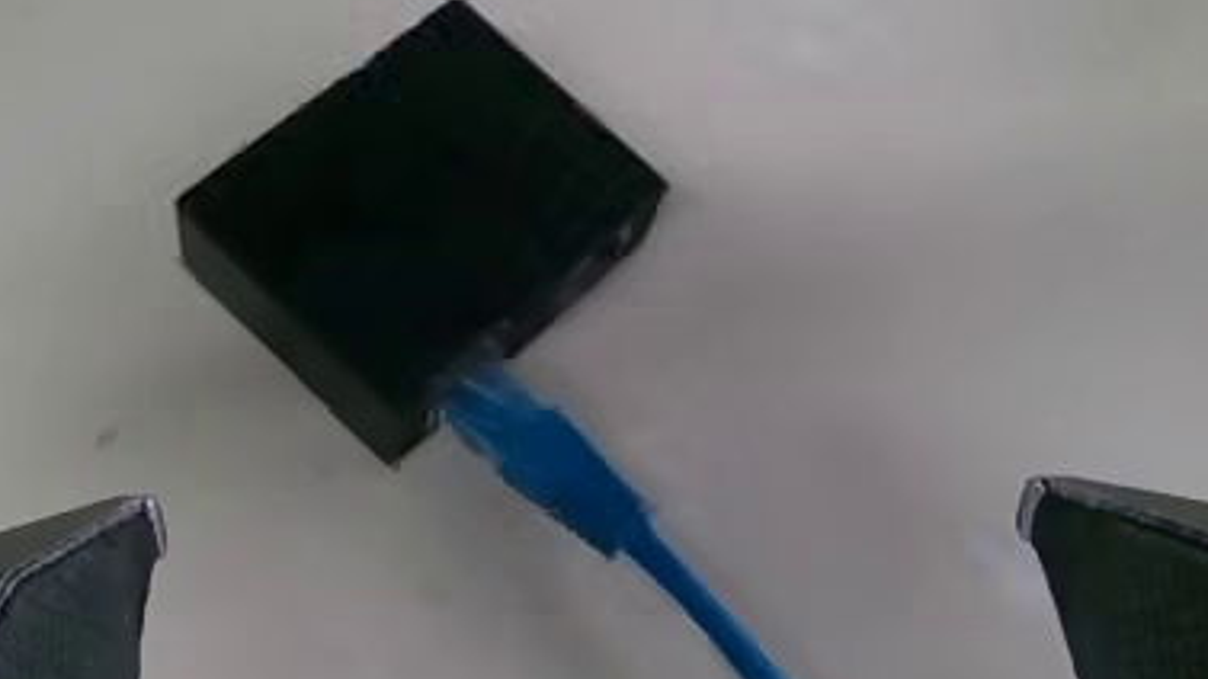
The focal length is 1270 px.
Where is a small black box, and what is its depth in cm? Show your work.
Position in the image: (443, 203)
Opposite edges: (270, 345), (556, 88)
Span in pixels = √((556 - 270)² + (345 - 88)²) = 385 px
Physical span ≈ 5.4 cm
Depth = focal length · physical span / span in pixels = 1270 · 5.4 / 385 = 17.8 cm
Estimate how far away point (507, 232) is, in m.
0.170
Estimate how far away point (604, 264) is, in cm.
18.0
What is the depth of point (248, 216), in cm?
16.7
